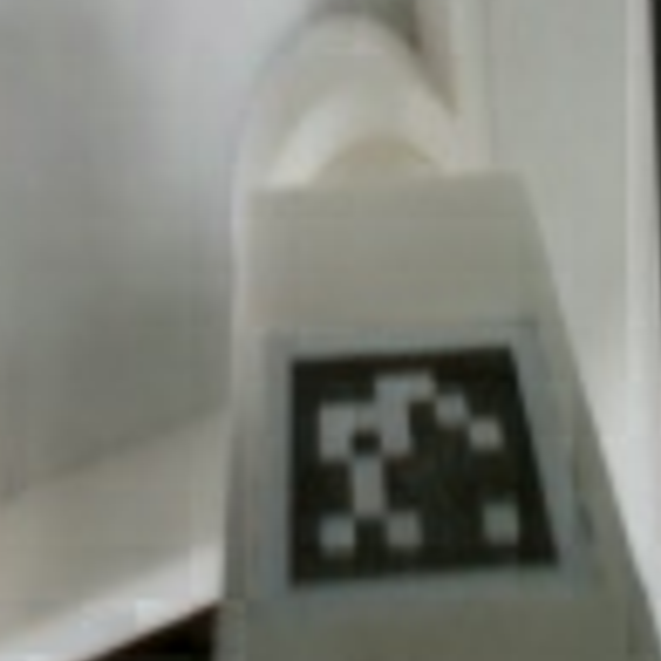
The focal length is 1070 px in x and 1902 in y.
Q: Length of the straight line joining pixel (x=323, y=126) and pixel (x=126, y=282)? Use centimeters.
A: 3.0 cm
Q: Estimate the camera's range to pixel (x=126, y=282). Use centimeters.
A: 14.9 cm
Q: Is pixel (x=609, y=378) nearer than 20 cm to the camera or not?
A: Yes
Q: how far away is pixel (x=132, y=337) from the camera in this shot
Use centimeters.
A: 15.1 cm
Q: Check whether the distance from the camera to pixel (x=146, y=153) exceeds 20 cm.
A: No
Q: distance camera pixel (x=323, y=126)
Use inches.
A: 5.7 in
